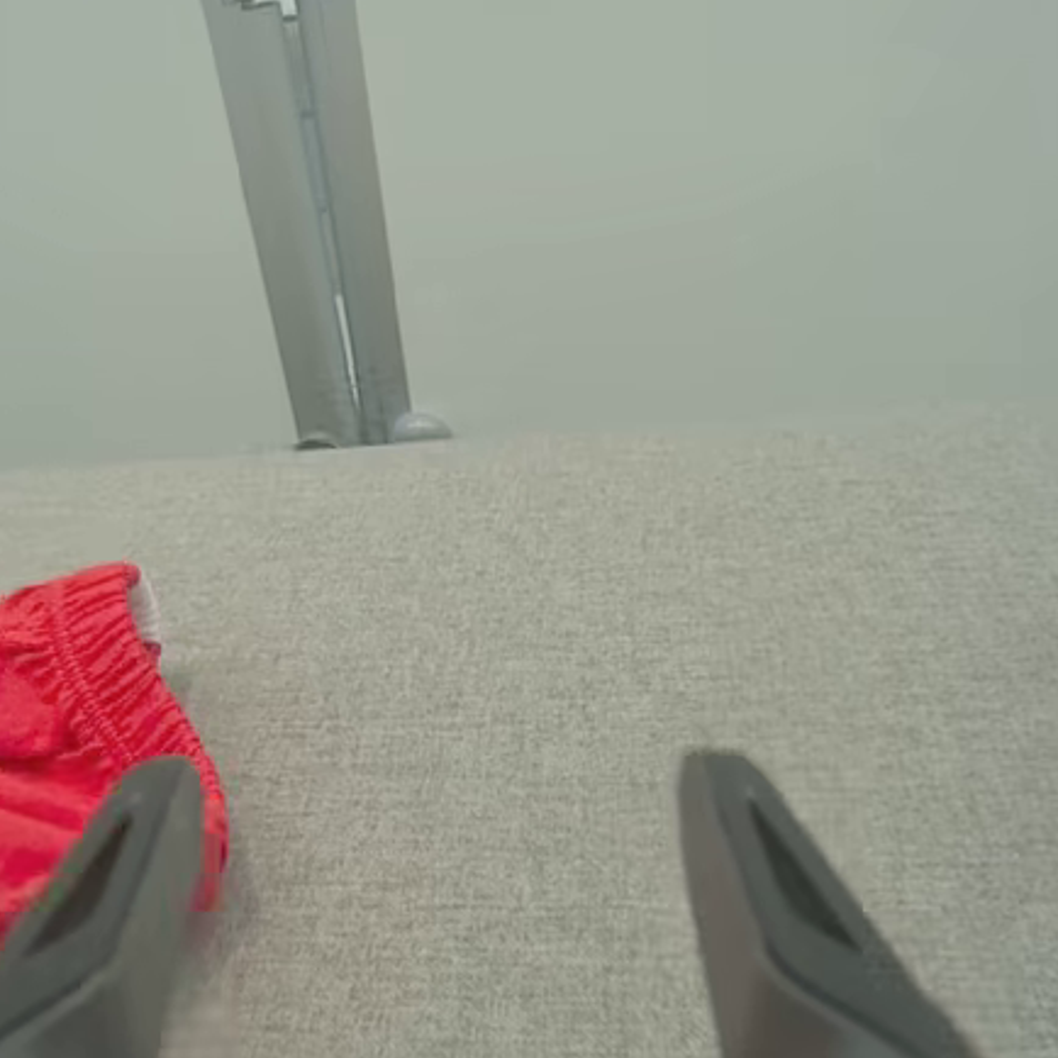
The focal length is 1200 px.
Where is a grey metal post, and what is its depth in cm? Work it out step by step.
Position in the image: (298, 140)
Endpoints: (232, 142), (368, 117)
Size in the image = sqrt((368 - 232)^2 + (142 - 117)^2) = 138 px
True size: about 7.3 cm
Distance = focal length * true size / size in the image = 1200 * 7.3 / 138 = 63.5 cm
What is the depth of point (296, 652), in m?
0.289
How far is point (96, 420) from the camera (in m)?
0.740
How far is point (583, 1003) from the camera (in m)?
0.197
